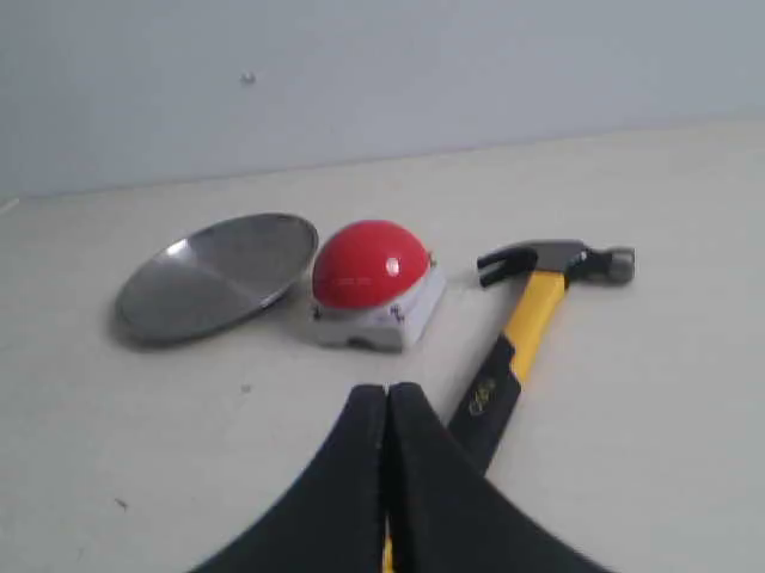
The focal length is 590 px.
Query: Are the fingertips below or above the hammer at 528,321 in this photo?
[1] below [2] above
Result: 1
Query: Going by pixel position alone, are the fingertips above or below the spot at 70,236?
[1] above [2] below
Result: 2
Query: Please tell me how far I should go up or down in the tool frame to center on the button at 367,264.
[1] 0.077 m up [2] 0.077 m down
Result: 2
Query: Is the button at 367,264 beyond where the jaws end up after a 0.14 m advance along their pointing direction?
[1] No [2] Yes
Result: 2
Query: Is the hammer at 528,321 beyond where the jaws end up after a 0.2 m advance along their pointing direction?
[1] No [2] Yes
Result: 2
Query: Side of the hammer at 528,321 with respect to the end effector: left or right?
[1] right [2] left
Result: 1
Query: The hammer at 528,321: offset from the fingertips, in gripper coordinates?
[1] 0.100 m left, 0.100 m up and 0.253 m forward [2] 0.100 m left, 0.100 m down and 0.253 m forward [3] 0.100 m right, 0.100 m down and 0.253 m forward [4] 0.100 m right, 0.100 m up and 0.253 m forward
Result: 3
